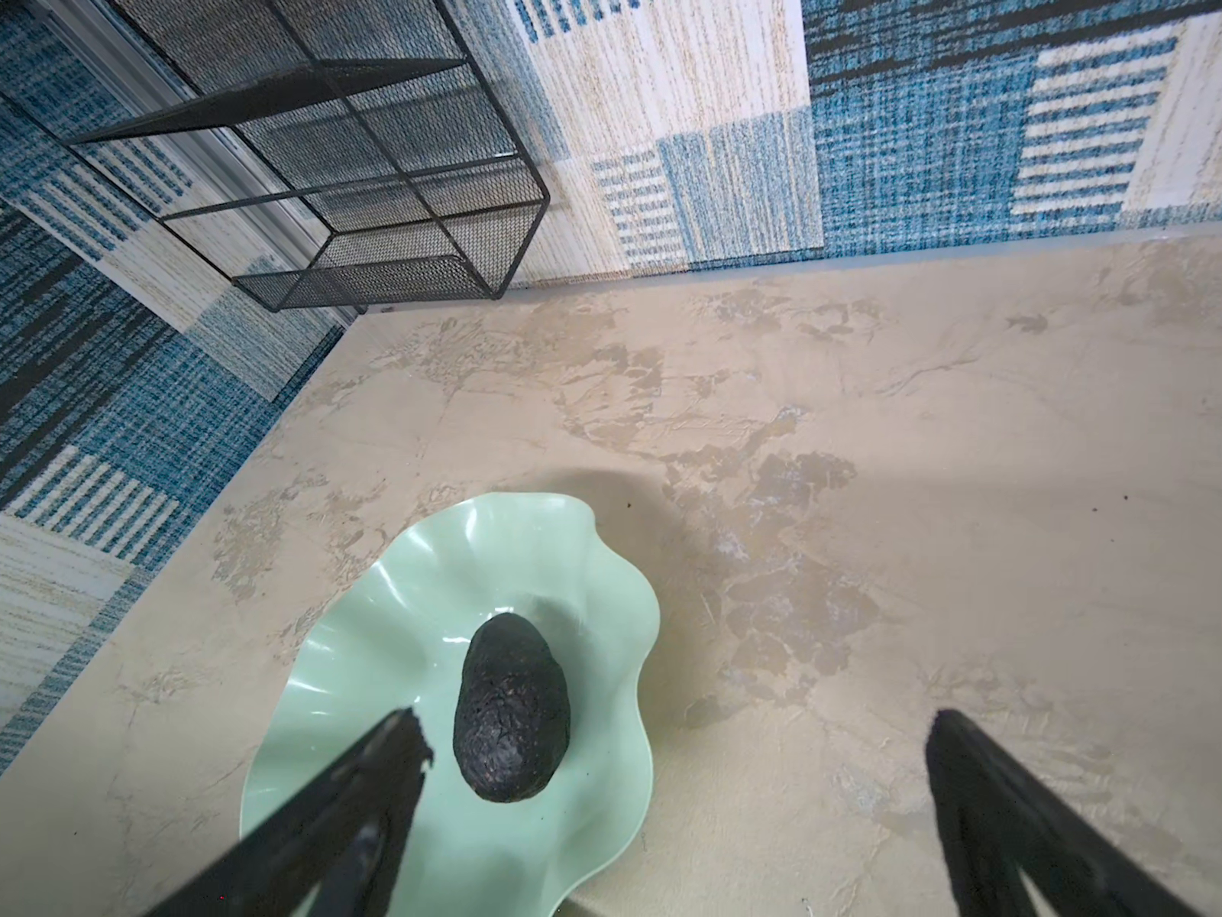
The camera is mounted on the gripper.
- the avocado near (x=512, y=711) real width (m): 0.057
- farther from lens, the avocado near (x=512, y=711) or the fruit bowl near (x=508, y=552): fruit bowl
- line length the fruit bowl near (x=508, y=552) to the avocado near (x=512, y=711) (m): 0.100
